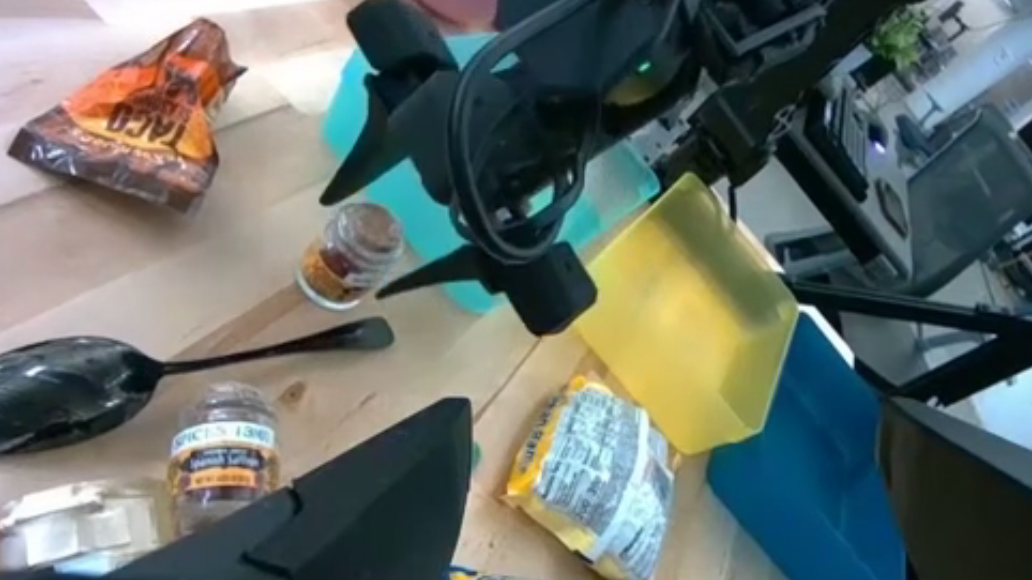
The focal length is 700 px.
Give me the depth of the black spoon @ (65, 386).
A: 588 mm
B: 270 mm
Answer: B
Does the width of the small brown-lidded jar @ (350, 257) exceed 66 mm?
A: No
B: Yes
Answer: A
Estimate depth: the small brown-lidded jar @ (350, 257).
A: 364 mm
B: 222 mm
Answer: A
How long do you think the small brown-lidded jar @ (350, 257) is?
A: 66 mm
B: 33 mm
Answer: A
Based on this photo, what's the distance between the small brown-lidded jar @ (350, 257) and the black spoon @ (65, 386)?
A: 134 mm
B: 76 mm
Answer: A
